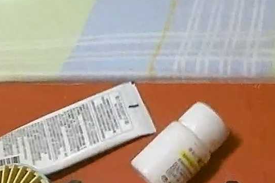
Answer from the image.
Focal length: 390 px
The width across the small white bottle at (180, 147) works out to 2.6 cm.
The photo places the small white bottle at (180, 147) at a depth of 18.2 cm.
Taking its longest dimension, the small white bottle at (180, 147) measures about 4.7 cm.
